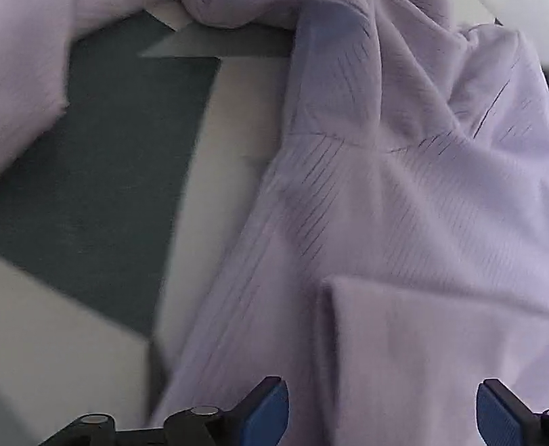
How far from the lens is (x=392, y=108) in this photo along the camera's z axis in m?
0.226

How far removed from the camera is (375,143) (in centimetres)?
21.1

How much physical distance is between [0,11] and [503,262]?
0.246 m

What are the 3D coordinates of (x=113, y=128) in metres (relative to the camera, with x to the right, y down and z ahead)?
(-0.063, -0.037, 0.188)

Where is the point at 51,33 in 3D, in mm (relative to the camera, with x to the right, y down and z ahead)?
(-86, -71, 169)

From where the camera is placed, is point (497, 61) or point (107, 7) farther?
point (497, 61)

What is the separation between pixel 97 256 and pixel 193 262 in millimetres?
36

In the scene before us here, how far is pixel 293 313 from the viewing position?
182 mm

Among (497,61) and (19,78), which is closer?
(19,78)

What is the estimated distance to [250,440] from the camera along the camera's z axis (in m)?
0.104

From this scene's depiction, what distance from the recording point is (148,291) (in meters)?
0.173

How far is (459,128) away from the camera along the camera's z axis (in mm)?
240

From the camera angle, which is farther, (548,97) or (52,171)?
(548,97)

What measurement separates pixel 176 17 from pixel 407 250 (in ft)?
0.482

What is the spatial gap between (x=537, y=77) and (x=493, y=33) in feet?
0.137

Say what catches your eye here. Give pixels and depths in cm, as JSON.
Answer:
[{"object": "lilac knitted garment", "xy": [432, 201], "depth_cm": 22.0}, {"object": "patterned table", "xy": [43, 201], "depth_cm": 16.7}]

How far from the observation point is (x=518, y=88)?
27.5 centimetres

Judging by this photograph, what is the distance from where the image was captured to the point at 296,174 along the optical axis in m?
0.197
